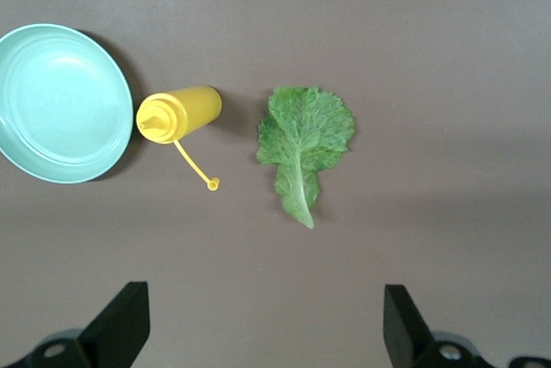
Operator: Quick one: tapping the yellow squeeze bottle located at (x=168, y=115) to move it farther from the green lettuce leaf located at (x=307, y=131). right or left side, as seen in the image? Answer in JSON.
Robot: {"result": "right"}
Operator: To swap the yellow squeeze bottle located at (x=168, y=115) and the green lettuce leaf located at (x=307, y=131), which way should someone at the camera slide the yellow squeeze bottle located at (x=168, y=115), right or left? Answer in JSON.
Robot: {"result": "right"}
